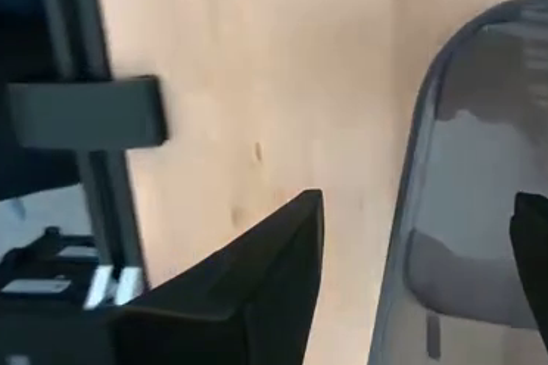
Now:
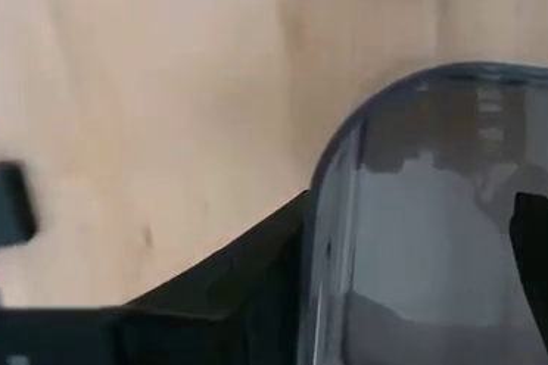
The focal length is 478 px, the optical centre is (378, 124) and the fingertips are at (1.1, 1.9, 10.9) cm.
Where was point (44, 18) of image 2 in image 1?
out of view
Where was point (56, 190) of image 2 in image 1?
[186, 103]
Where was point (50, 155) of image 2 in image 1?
[185, 72]
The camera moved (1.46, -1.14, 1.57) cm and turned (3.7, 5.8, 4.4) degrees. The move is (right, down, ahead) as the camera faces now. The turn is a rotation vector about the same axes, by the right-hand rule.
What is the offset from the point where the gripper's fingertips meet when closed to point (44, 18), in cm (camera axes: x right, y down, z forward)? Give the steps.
Match in image 1: out of view, so can't triangulate
Estimated depth ≈ 13.7 cm
Right of the camera = (x − centre x) × depth / focal length = (44 − 378) × 13.7 / 478 = -9.6 cm
Down from the camera = (y − centre y) × depth / focal length = (18 − 124) × 13.7 / 478 = -3.0 cm
Offset = (right, down, depth) − fingertips = (-9.6, -3.0, 13.7) − (1.1, 1.9, 10.9) = (-10.7, -4.9, 2.8) cm
Between the fingers? no
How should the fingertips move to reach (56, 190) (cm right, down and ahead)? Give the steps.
Match in image 1: (186, 103)
Lens distortion: small
Without the rotation = (186, 103) rotated by (-3.7, -5.8, -4.4) degrees = (127, 151)
Shift in x = 127 − 56 = 71 px
Pixels from centre = 127 − 378 = -251 px
Depth = (focal length × move right − pixels from centre × move ahead) / shift = (478 × 1.46 − (-251) × 1.57) / 71 = (697.88 − (-394.07)) / 71 = 1091.95 / 71 = 15.4 cm
Right of the camera = (x − centre x) × depth / focal length = (56 − 378) × 15.4 / 478 = -10.4 cm
Down from the camera = (y − centre y) × depth / focal length = (190 − 124) × 15.4 / 478 = 2.1 cm
Offset = (right, down, depth) − fingertips = (-10.4, 2.1, 15.4) − (1.1, 1.9, 10.9) = (-11.5, 0.2, 4.5) cm
Between the fingers? no
